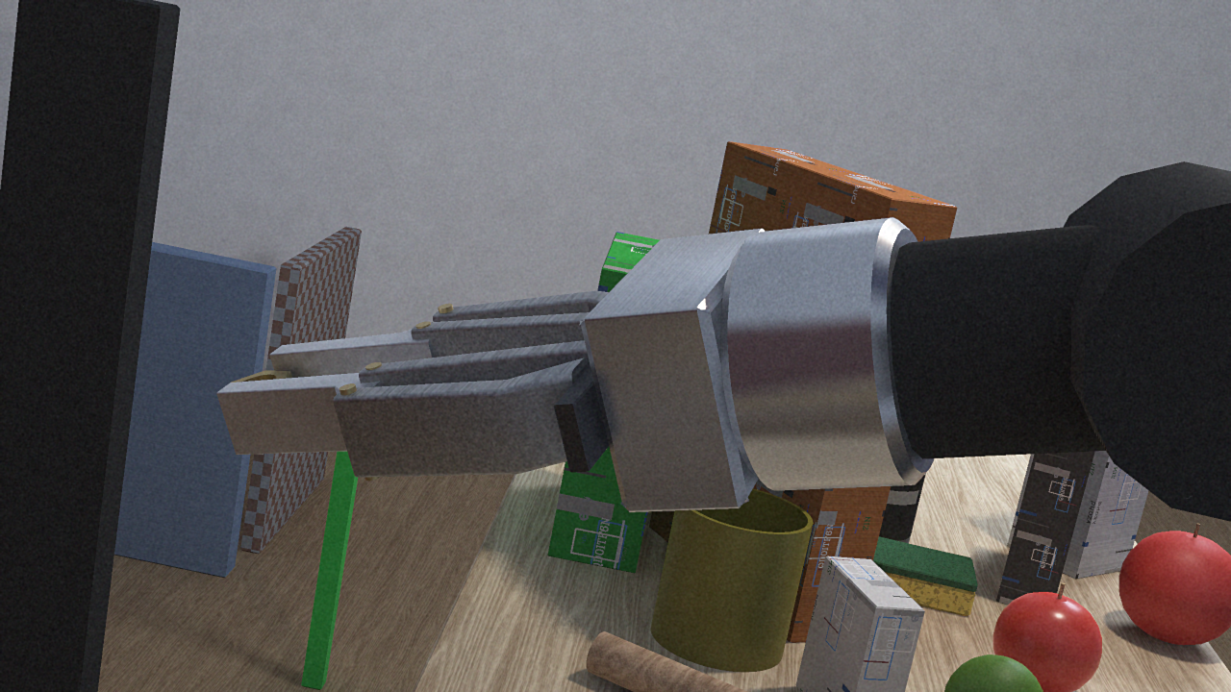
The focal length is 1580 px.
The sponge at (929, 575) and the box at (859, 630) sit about 25 cm from each other.
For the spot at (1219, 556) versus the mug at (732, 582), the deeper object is the spot at (1219, 556).
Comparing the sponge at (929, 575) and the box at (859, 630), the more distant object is the sponge.
